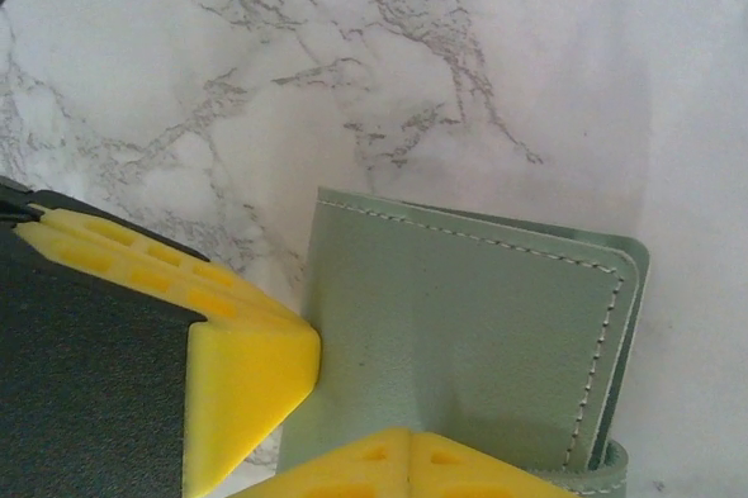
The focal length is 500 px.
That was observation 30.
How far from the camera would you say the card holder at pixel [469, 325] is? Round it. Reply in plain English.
About 4 in from the camera.
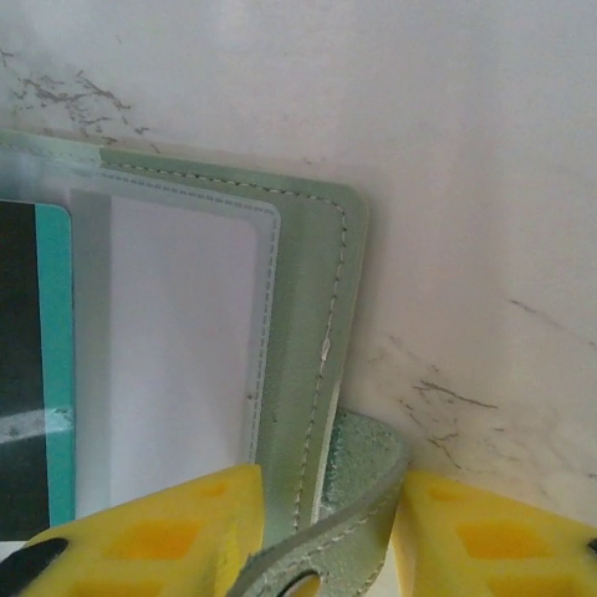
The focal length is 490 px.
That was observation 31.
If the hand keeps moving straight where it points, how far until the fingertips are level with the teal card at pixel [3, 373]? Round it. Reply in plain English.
Approx. 1 in.
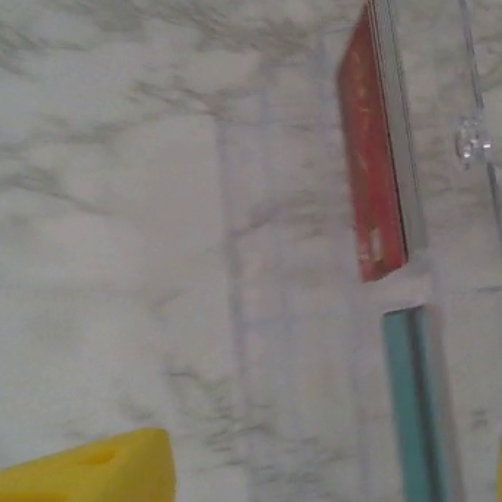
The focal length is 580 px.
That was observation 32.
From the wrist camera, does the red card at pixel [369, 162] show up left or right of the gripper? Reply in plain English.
It's right for the red card at pixel [369, 162].
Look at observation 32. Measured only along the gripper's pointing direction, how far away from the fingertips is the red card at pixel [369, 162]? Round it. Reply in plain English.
4 in in the pointing direction.
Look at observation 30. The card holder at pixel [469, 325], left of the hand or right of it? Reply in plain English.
Hmm, right.
